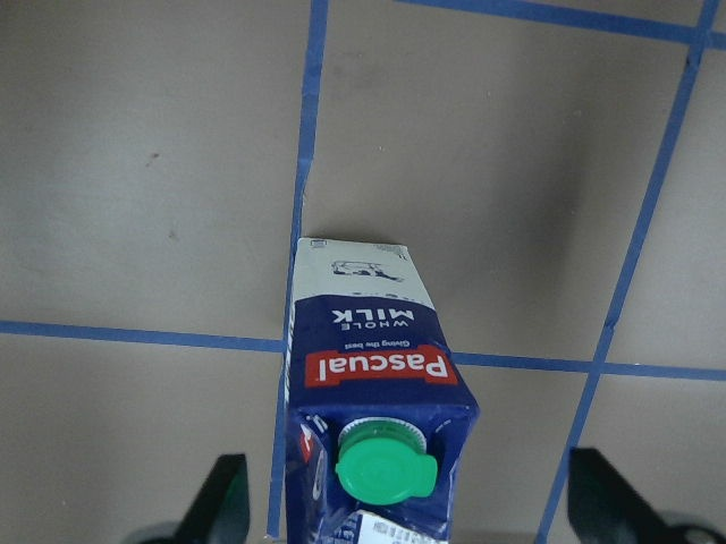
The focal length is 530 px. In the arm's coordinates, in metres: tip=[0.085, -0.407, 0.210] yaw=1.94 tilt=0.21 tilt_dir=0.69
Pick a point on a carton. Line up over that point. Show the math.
Carton: pixel (376, 375)
Going straight down, the gripper lands at: (392, 405)
Offset right in the image ≈ -0.005 m
Offset up in the image ≈ 0.004 m
Image right, in the arm's axes = (cos(yaw), sin(yaw)) = (cos(1.94), sin(1.94)) = (-0.361, 0.933)
Image up, in the arm's axes = (-sin(yaw), cos(yaw)) = (-0.933, -0.361)
Move = offset right × image right + offset up × image up = -0.005 × (-0.361, 0.933) + 0.004 × (-0.933, -0.361) = (-0.002, -0.006) m
Target = tip + move = (0.085, -0.407) + (-0.002, -0.006) = (0.083, -0.413) m
Distance to move = √((-0.002)² + (-0.006)²) = 0.006 m
Lined up before moving (within 0.02 m)? 0.006 < 0.02, so yes
